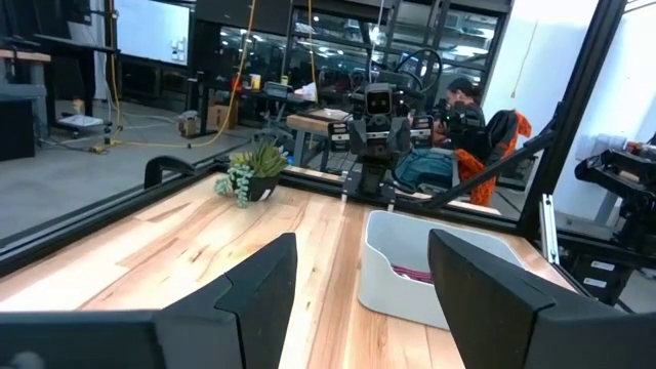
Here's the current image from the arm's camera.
Q: Estimate, in the real 3D scene, the distance from pixel 330,72 to the table @ 328,246. Give it in metres. Leave out the unit.
A: 3.83
Q: Estimate, in the real 3D scene, the distance from pixel 394,91 to pixel 245,141. Give it in metres. Leave out the unit.
A: 3.93
Q: Estimate, in the real 3D scene, the distance from pixel 179,231 to pixel 640,109. Give it in metres. Leave out the unit.
A: 3.89
